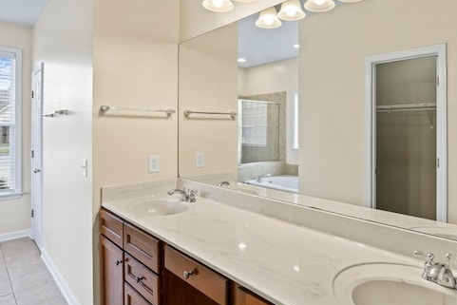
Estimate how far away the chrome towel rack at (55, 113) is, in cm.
266.0
